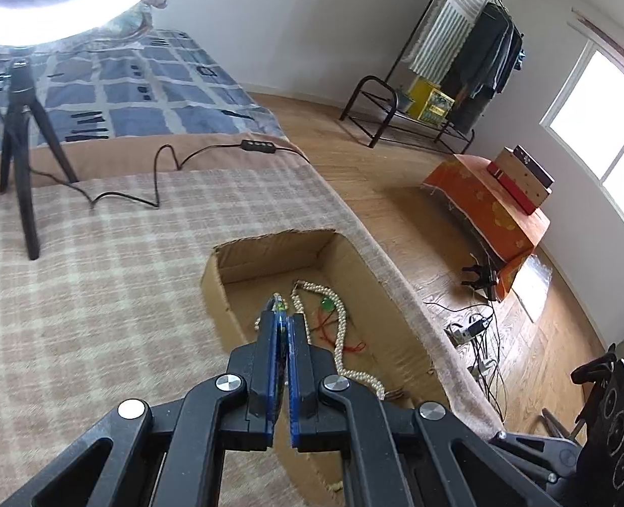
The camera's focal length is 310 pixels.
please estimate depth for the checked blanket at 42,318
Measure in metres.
0.201 m

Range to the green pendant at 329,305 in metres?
0.362 m

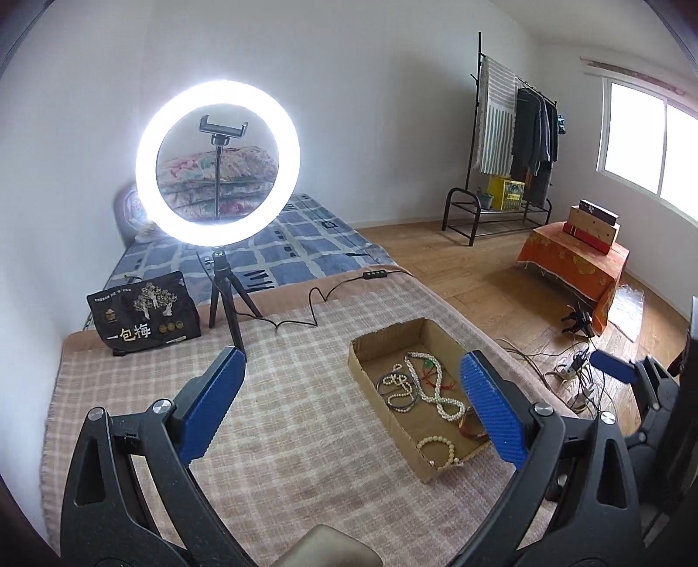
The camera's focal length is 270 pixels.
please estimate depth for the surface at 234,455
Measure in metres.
0.292 m

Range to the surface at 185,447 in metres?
0.060 m

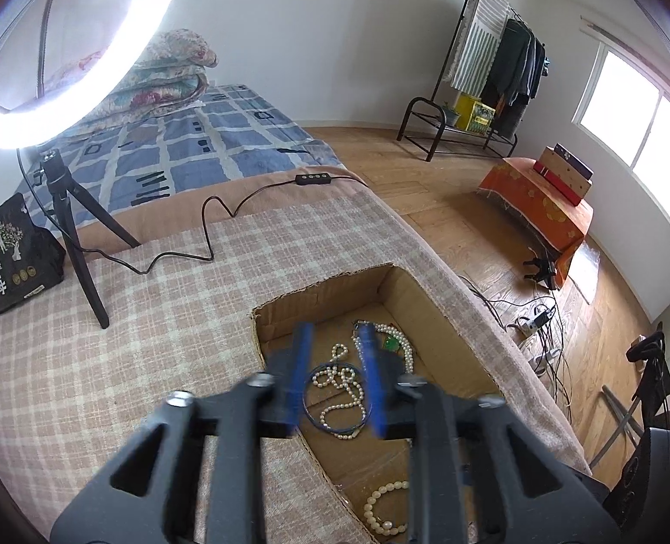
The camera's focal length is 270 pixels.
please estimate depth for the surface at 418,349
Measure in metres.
0.283 m

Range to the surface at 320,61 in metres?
1.221 m

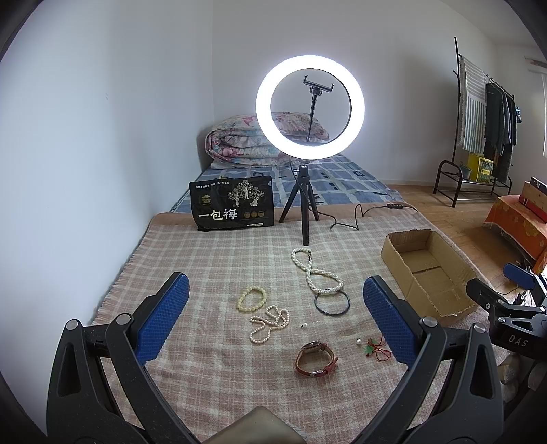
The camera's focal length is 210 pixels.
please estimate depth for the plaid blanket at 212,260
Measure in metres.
0.486 m

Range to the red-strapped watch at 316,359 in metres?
0.267 m

